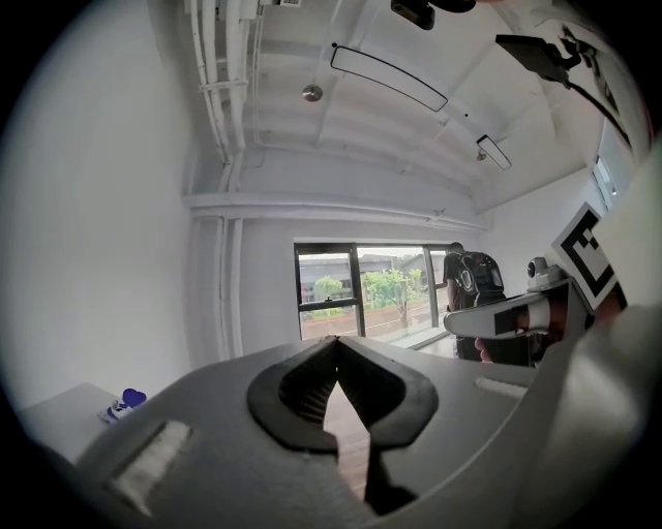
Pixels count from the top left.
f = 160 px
> Find the depth of the point at <366, 248>. Give it in metres. Reply in plain English.
2.34 m.
> Say the depth of the point at <312, 274>. Give it in metres. Reply in plain English.
That's 2.03 m.
> Camera-to-point at <301, 332> range in metres? Reply in plain English.
Around 1.83 m.
> Please report the distance between the lens and the point at <405, 125>. Give it in metres. Reply in plain English.
1.68 m from the camera.
> Give me the range from the camera to the point at <333, 250>. Give it in metres. Reply in plain English.
Roughly 2.15 m from the viewpoint.
> Let me know the depth of the point at <372, 125>. Give it in metres. Reply in plain English.
Its depth is about 1.70 m.
